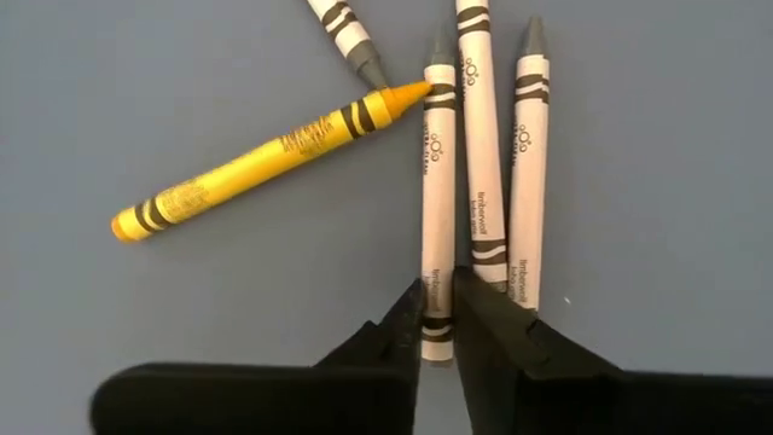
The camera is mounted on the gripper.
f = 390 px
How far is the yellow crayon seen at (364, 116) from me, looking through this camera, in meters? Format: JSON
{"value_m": 0.099}
